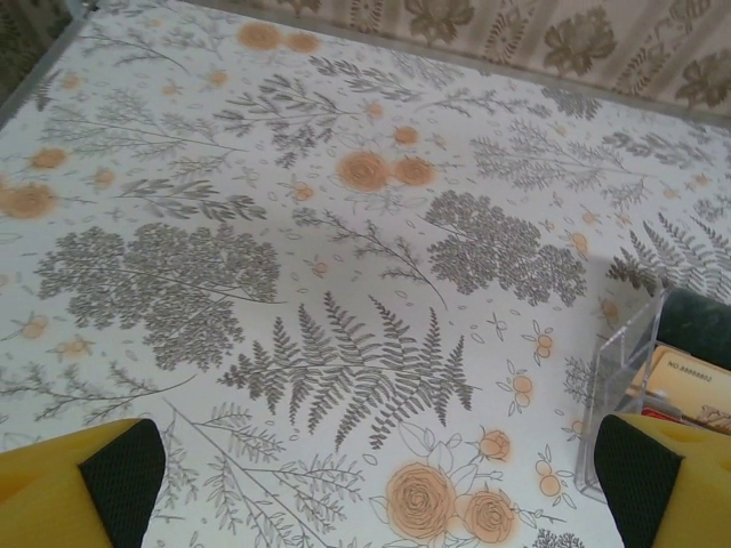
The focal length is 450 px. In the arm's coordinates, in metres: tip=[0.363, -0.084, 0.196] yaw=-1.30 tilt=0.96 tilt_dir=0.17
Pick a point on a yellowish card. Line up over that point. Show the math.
Yellowish card: at (690, 383)
Going straight down, the gripper lands at: (331, 487)
Gap right in the image ≈ 0.192 m
Gap up in the image ≈ 0.047 m
Image right, in the arm's axes = (cos(yaw), sin(yaw)) = (cos(-1.30), sin(-1.30)) = (0.267, -0.964)
Image up, in the arm's axes = (-sin(yaw), cos(yaw)) = (0.964, 0.267)
Move = gap right × image right + gap up × image up = 0.192 × (0.267, -0.964) + 0.047 × (0.964, 0.267) = (0.097, -0.173) m
New position = tip + move = (0.363, -0.084) + (0.097, -0.173) = (0.460, -0.257) m
Length of the move = √(0.097² + (-0.173)²) = 0.198 m
Lined up to begin with (within 0.02 m)? 0.198 ≥ 0.02, so no
